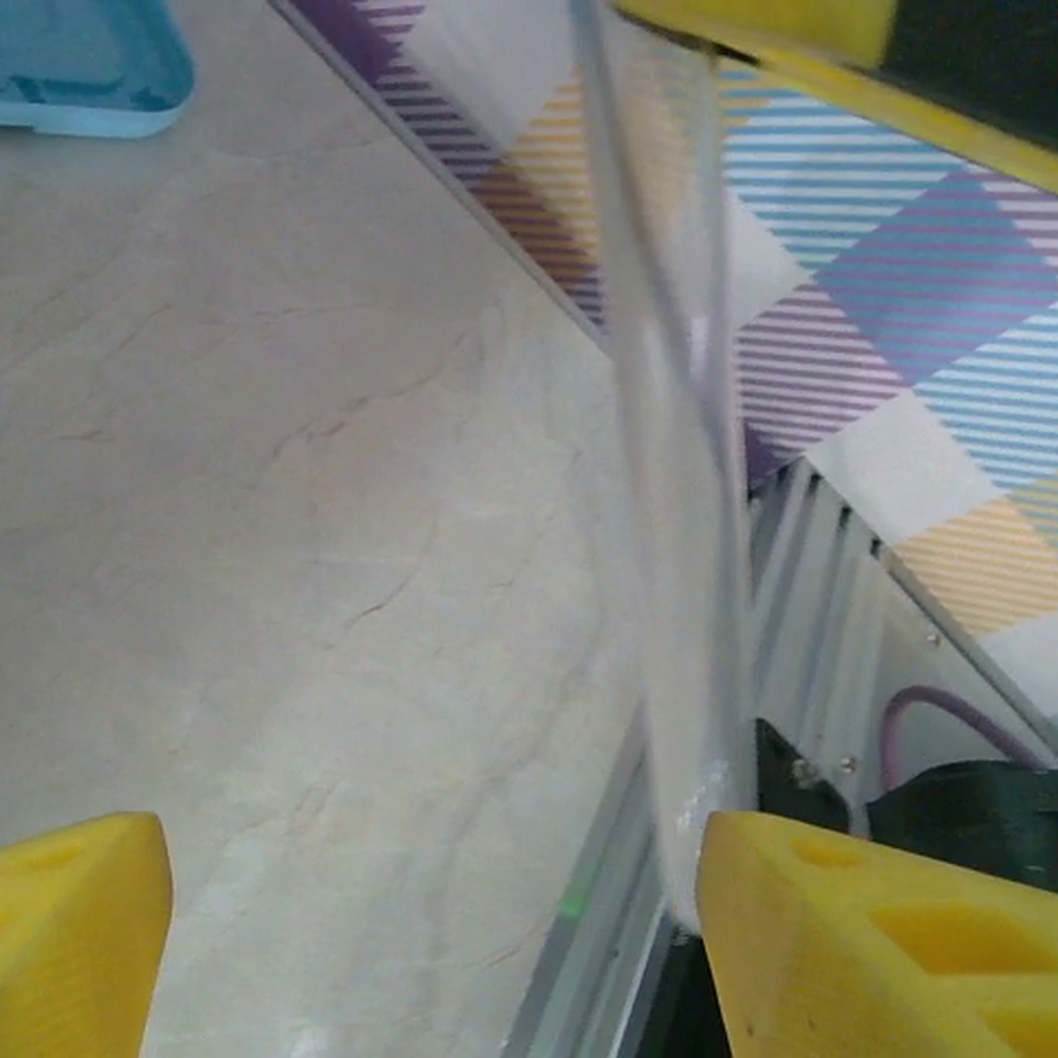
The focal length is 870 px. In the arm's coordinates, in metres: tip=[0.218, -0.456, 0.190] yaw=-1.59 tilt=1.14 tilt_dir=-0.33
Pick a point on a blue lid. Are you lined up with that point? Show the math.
Blue lid: pixel (73, 67)
Spot straight below the gripper: (50, 994)
Gap right in the image ≈ -0.070 m (measured in the arm's xy plane; from this camera angle, the point appears right of the landing spot)
Gap up in the image ≈ 0.317 m
Image right, in the arm's axes = (cos(yaw), sin(yaw)) = (cos(-1.59), sin(-1.59)) = (-0.019, -1.000)
Image up, in the arm's axes = (-sin(yaw), cos(yaw)) = (1.000, -0.019)
Move = gap right * image right + gap up * image up = -0.070 * (-0.019, -1.000) + 0.317 * (1.000, -0.019) = (0.318, 0.064) m
New position = tip + move = (0.218, -0.456) + (0.318, 0.064) = (0.536, -0.392) m
Distance to move = sqrt(0.318^2 + 0.064^2) = 0.324 m
Lined up (within 0.02 m)? 0.324 >= 0.02, so no
